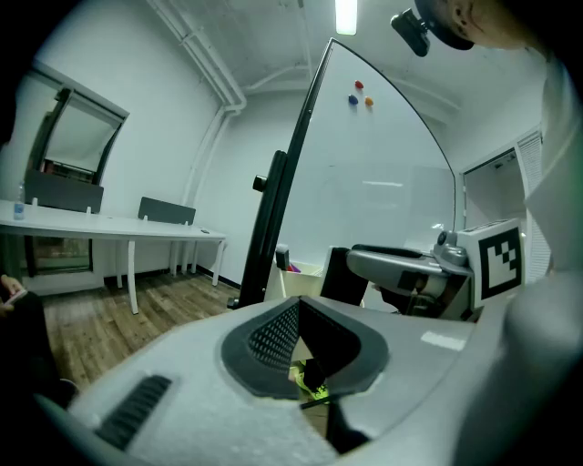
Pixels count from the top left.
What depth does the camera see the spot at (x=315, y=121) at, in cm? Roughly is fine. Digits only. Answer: 22
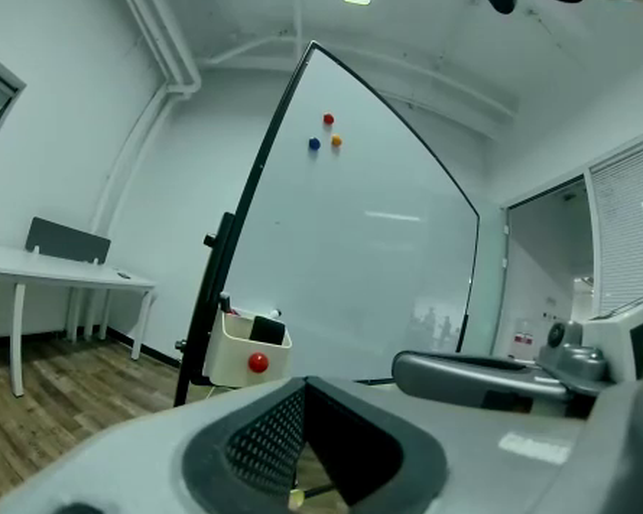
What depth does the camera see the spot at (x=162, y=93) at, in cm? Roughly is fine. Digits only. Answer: 162
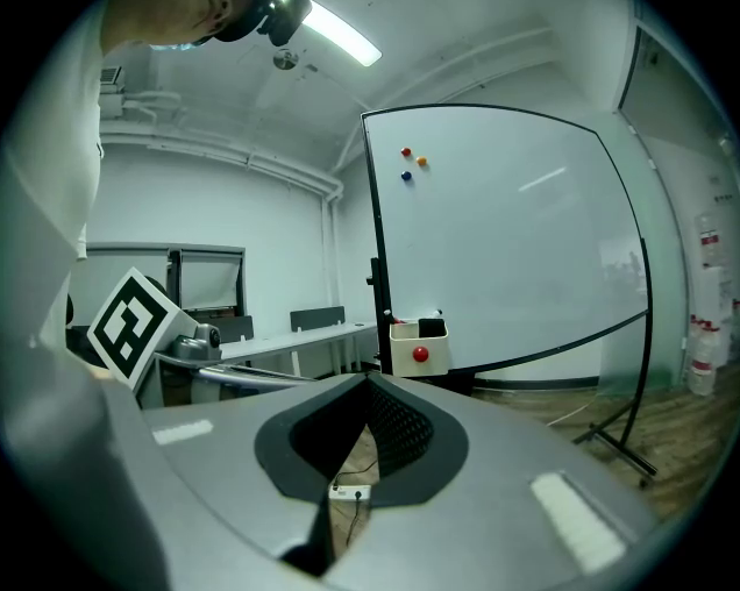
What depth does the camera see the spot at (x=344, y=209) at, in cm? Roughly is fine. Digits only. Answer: 254
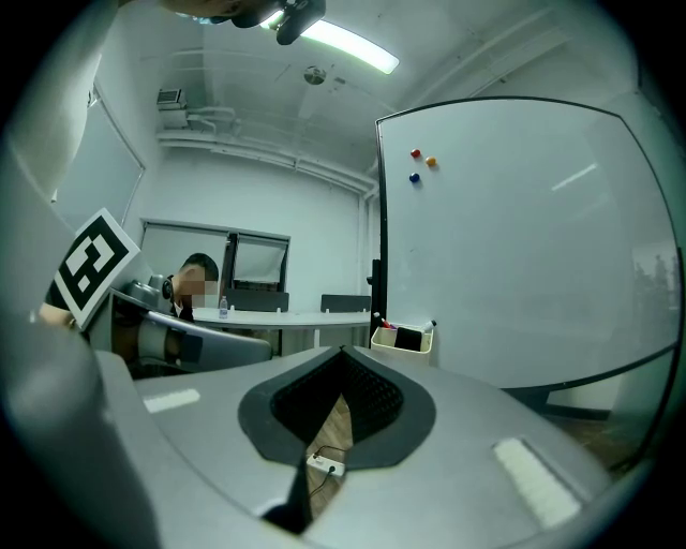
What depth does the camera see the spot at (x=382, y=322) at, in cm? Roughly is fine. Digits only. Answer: 35
